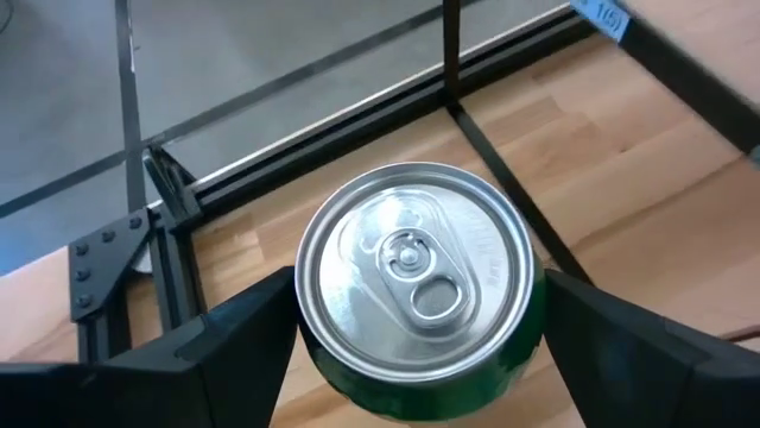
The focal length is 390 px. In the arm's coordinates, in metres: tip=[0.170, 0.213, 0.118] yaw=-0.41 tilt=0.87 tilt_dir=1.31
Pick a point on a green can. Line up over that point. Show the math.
Green can: at (413, 285)
Going straight down, the gripper lands at: (419, 285)
Error right in the image ≈ 0.000 m
Error up in the image ≈ -0.008 m
Image right, in the arm's axes = (cos(yaw), sin(yaw)) = (cos(-0.41), sin(-0.41)) = (0.917, -0.399)
Image up, in the arm's axes = (-sin(yaw), cos(yaw)) = (0.399, 0.917)
Move = error right · image right + error up · image up = 0.000 · (0.917, -0.399) + (-0.008) · (0.399, 0.917) = (-0.003, -0.007) m
New position = tip + move = (0.170, 0.213) + (-0.003, -0.007) = (0.167, 0.206) m
Distance to move = √((-0.003)² + (-0.007)²) = 0.008 m
Lined up before the move (within 0.02 m)? 0.008 < 0.02, so yes
